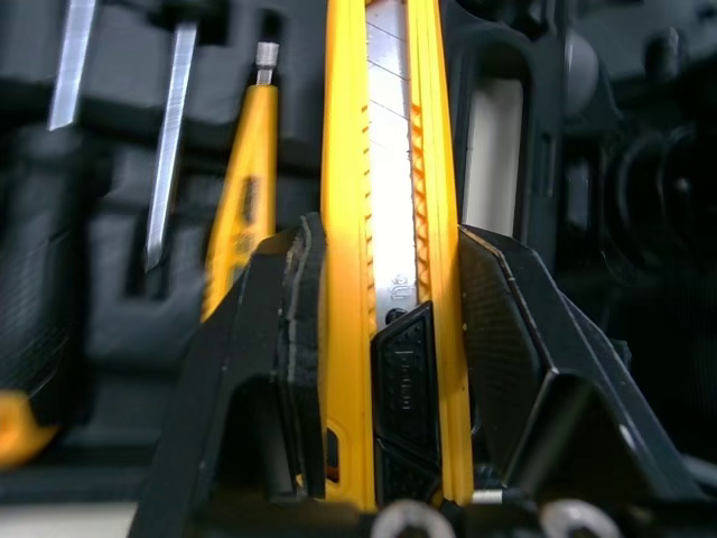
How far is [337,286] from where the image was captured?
0.09m

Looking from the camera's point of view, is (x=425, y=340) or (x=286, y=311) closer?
(x=286, y=311)

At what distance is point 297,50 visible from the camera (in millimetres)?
117

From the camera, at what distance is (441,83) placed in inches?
4.23

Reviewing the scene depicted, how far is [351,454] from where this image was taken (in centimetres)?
8.4

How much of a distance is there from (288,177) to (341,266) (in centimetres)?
3.7

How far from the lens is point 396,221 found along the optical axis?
100 mm

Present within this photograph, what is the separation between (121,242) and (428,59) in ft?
0.29

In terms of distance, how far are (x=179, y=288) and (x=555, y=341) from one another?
87mm

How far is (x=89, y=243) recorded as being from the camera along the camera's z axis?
10.6cm

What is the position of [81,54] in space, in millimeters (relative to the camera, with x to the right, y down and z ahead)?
(-69, -53, 108)

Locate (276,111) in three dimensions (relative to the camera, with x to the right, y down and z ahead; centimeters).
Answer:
(-2.2, -4.2, 11.8)

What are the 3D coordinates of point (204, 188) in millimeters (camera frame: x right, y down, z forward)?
(-41, -21, 116)

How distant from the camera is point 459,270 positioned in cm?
9.4

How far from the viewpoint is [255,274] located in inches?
2.98

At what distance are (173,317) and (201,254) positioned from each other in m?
0.02

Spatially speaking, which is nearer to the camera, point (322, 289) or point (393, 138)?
point (322, 289)

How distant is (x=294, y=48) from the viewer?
4.61 inches

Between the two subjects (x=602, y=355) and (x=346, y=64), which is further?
(x=346, y=64)

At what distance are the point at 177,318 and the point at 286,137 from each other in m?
0.05

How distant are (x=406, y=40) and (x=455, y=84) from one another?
2.7 cm
